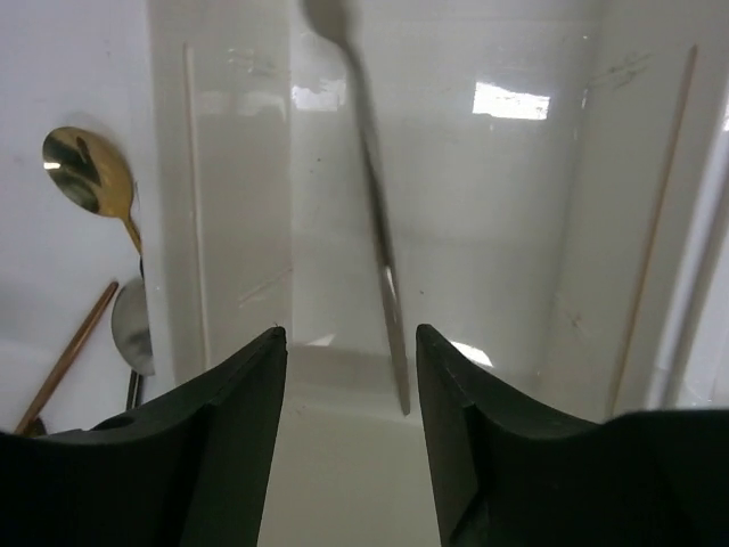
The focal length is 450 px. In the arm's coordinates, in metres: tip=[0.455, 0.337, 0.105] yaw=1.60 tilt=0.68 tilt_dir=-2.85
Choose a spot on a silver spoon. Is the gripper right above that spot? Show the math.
Silver spoon: at (330, 22)
Going straight down, the gripper lands at: (384, 288)
Error right in the image ≈ -0.021 m
Error up in the image ≈ 0.114 m
Image right, in the arm's axes = (cos(yaw), sin(yaw)) = (cos(1.60), sin(1.60)) = (-0.029, 1.000)
Image up, in the arm's axes = (-sin(yaw), cos(yaw)) = (-1.000, -0.029)
Move = error right * image right + error up * image up = -0.021 * (-0.029, 1.000) + 0.114 * (-1.000, -0.029) = (-0.113, -0.024) m
Goal = tip + move = (0.455, 0.337) + (-0.113, -0.024) = (0.342, 0.313) m
Distance to move = sqrt((-0.113)^2 + (-0.024)^2) = 0.116 m
Lined up (within 0.02 m)? 0.116 >= 0.02, so no
